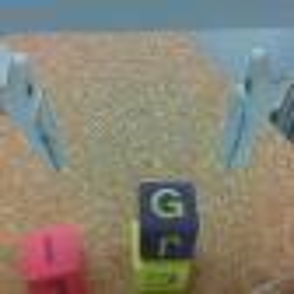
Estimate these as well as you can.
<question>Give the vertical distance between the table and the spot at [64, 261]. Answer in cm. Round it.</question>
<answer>4 cm</answer>
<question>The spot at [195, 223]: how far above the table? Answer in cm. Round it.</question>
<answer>7 cm</answer>
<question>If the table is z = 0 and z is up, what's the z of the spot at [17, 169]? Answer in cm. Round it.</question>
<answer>0 cm</answer>
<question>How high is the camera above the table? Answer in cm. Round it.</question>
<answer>25 cm</answer>
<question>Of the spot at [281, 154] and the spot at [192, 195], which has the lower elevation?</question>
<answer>The spot at [281, 154]</answer>
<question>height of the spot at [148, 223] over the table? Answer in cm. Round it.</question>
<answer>7 cm</answer>
